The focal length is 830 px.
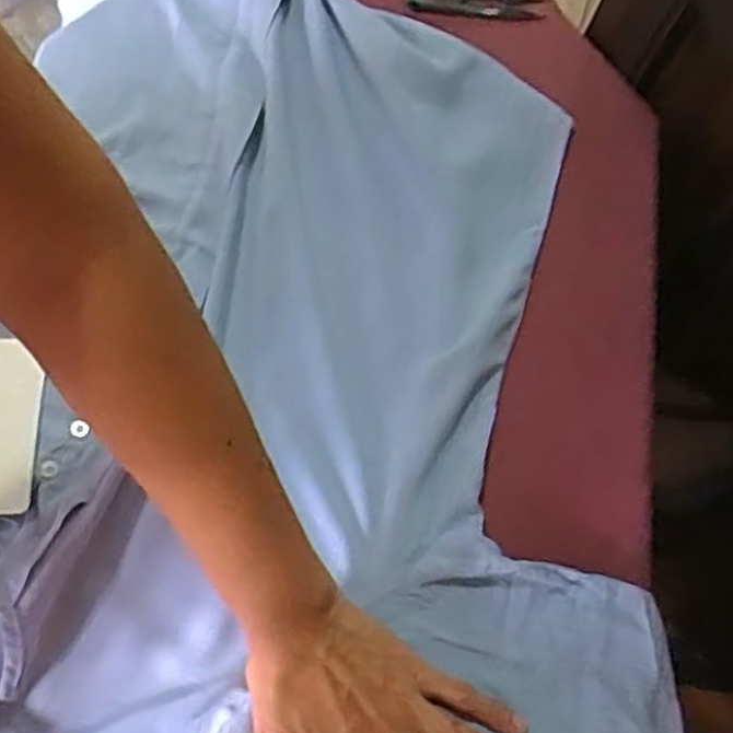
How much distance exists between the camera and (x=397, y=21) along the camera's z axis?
2.051 feet

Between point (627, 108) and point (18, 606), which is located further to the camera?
point (627, 108)

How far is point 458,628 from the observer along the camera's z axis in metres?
0.484

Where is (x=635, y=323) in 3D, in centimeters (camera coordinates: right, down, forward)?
(16.7, -2.6, 54.1)

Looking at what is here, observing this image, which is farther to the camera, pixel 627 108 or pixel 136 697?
pixel 627 108

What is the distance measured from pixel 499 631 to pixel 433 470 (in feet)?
0.326

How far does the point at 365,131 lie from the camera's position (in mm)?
594

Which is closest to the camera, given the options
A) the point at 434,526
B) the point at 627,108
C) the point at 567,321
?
the point at 434,526

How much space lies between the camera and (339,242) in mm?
568

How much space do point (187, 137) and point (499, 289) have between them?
242 mm

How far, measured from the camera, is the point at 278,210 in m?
0.578

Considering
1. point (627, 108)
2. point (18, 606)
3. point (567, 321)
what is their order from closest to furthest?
point (18, 606) → point (567, 321) → point (627, 108)

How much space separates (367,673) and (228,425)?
168 mm

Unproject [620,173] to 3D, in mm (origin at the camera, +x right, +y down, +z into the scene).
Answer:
(169, -129, 580)

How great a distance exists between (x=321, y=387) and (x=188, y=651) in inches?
7.07

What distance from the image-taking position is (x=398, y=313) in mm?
548

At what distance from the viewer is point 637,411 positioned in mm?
525

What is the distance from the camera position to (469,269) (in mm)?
555

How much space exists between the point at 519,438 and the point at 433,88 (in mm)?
254

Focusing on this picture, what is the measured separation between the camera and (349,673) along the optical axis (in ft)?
1.442

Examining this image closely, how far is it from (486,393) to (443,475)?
0.062 m

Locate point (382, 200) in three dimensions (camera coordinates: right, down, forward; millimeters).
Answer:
(10, -112, 576)

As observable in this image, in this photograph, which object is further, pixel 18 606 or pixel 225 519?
pixel 18 606
